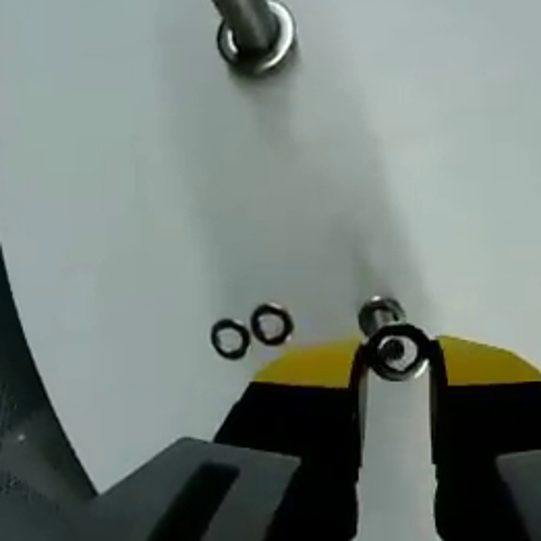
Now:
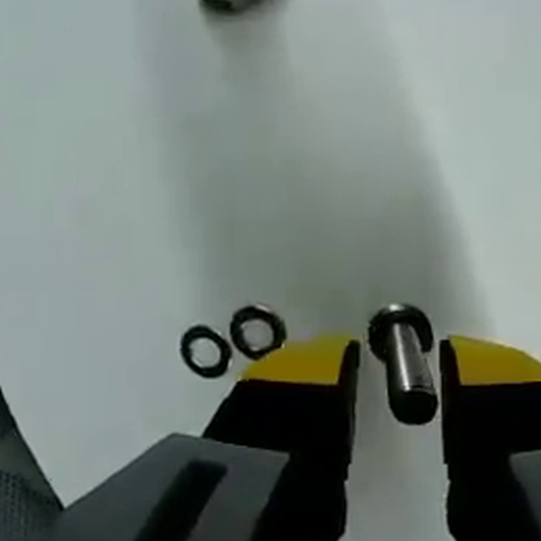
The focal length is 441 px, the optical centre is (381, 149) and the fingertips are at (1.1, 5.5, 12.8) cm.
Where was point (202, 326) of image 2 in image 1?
[227, 319]
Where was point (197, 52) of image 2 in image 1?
[225, 109]
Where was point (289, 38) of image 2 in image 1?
[299, 105]
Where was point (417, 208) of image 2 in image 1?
[404, 233]
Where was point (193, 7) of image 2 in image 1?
[223, 71]
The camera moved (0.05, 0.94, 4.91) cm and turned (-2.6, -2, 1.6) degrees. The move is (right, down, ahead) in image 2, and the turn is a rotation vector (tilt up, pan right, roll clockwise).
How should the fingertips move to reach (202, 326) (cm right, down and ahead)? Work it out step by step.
Match in image 1: (227, 319)
Lens distortion: significant, but it mostly cancels in the depth
Without the rotation = (227, 319) rotated by (2.6, 2, -1.6) degrees = (251, 299)
Disparity in x = 251 - 202 = 49 px
Pixels from centre = 251 - 381 = -130 px
Depth = (focal length * move right - pixels from centre * move ahead) / disparity = (441 * 0.05 - (-130) * 4.91) / 49 = (22.05 - (-638.3)) / 49 = 660.35 / 49 = 13.5 cm
Right of the camera ~ -6.2 cm
Down from the camera ~ 6.1 cm
From the fingertips = (right, down, depth) - fingertips = (-6.2, 6.1, 13.5) - (1.1, 5.5, 12.8) = (-7.3, 0.6, 0.7) cm
Between the fingers? no
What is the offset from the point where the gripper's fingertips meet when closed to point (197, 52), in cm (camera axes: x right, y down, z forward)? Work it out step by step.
Match in image 1: (225, 109)
Lens distortion: too large to triangulate
Depth ~ 14.3 cm
Right of the camera ~ -6.5 cm
Down from the camera ~ -3.4 cm
From the fingertips = (right, down, depth) - fingertips = (-6.5, -3.4, 14.3) - (1.1, 5.5, 12.8) = (-7.6, -8.9, 1.5) cm
Between the fingers? no
